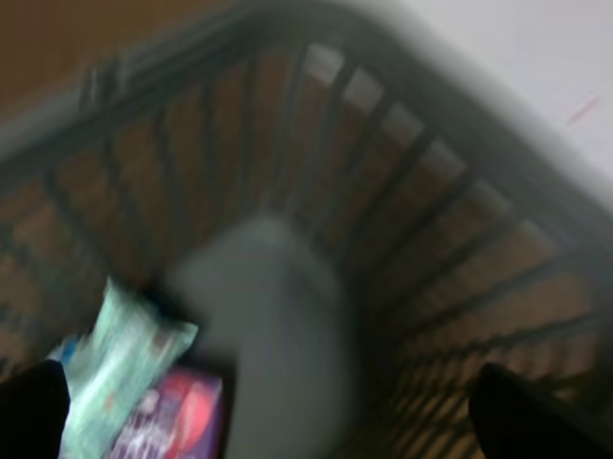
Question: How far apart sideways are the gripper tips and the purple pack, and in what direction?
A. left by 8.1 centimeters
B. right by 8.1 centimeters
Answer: A. left by 8.1 centimeters

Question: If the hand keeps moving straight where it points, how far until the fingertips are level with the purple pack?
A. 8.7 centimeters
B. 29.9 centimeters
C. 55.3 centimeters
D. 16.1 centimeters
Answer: D. 16.1 centimeters

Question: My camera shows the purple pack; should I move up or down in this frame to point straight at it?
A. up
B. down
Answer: B. down

